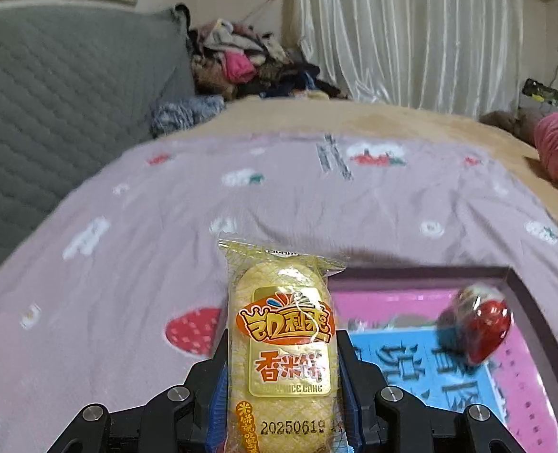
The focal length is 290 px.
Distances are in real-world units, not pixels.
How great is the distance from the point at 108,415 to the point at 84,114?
0.846 meters

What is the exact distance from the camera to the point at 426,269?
26.9cm

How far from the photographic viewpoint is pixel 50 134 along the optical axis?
0.524 meters

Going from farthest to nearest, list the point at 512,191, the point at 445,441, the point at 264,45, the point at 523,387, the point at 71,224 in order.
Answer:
the point at 264,45 → the point at 512,191 → the point at 71,224 → the point at 523,387 → the point at 445,441

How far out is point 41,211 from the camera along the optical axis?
19.56 inches

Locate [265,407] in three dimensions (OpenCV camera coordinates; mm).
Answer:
(-5, 57, 80)

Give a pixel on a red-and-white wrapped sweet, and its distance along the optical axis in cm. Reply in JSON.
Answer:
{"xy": [482, 328], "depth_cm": 18.6}

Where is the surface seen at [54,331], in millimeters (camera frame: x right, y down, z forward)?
(-244, 103, 233)

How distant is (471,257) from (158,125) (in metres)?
1.032

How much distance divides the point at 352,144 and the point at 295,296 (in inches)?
24.39

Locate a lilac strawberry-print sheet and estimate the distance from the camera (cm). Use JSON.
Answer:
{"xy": [102, 269], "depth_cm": 31.7}

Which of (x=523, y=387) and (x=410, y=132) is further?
(x=410, y=132)

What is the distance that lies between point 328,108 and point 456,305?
1074 mm

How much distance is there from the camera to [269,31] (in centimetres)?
205.6

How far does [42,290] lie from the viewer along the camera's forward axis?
281 millimetres

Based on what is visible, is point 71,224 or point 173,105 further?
point 173,105

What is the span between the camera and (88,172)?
0.662 metres

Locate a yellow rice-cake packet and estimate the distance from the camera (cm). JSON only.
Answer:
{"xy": [281, 364], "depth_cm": 9.0}

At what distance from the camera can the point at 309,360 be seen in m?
0.092

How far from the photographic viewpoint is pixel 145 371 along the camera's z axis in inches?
8.28

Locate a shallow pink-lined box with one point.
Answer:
(529, 387)
